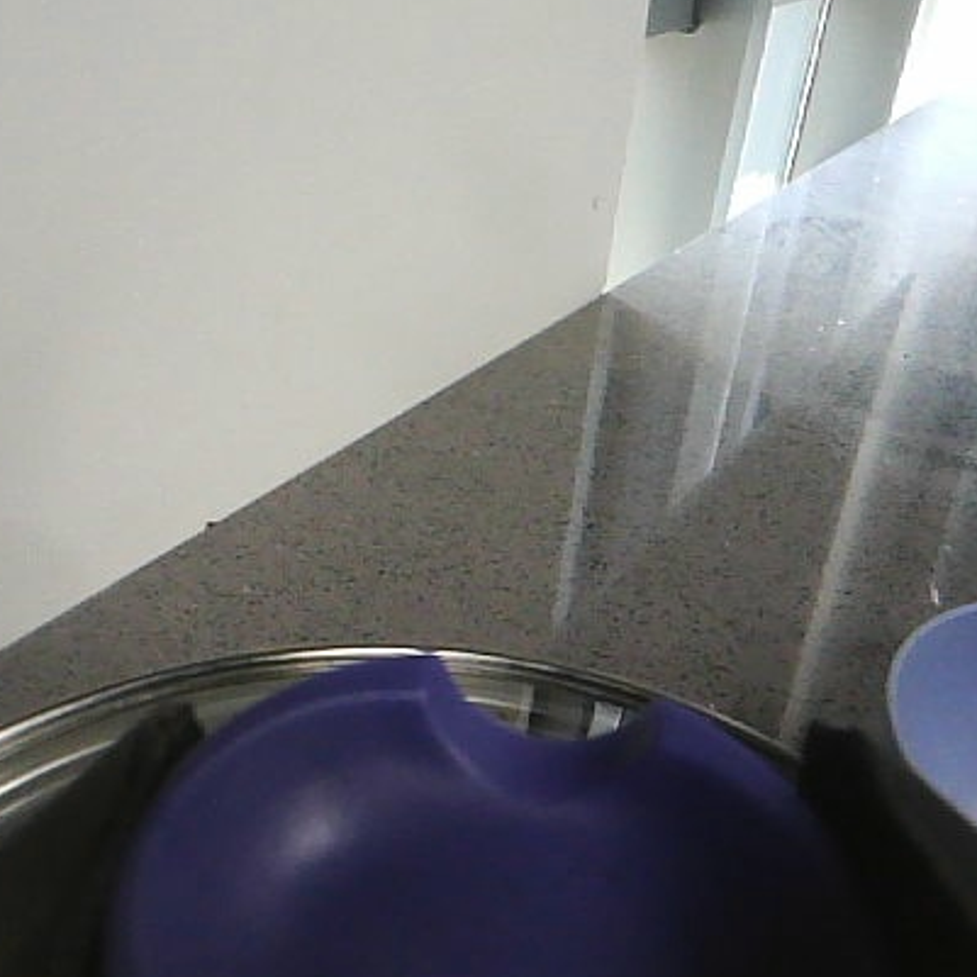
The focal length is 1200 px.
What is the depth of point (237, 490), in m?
0.478
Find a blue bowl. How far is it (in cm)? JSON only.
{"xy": [388, 890], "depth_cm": 9.0}
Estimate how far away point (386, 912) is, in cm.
8.9
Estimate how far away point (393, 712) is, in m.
0.099
